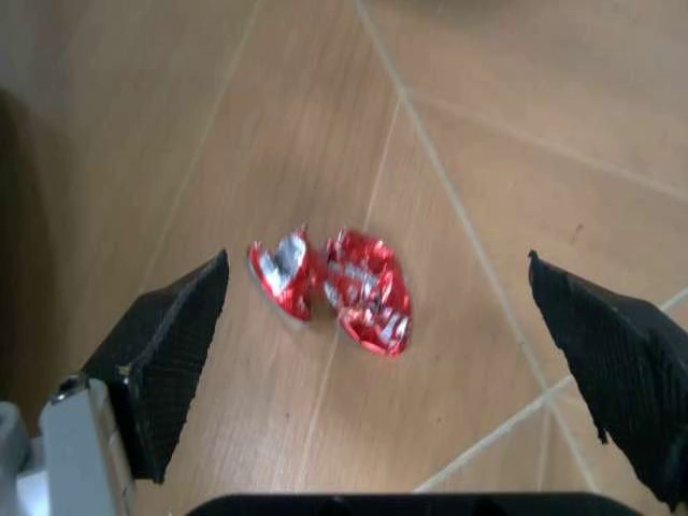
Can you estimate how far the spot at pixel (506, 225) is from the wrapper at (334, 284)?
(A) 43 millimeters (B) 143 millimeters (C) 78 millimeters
(B)
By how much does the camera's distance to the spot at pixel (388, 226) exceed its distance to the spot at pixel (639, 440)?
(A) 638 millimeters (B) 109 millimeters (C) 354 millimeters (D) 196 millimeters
(D)
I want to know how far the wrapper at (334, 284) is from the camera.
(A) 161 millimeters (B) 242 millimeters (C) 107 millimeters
(B)
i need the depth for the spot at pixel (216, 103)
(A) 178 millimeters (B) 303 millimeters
(B)
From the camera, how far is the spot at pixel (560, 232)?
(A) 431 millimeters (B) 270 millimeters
(B)
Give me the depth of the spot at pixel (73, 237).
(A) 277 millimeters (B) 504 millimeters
(A)
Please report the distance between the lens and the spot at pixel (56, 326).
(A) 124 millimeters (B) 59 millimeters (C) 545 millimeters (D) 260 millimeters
(D)
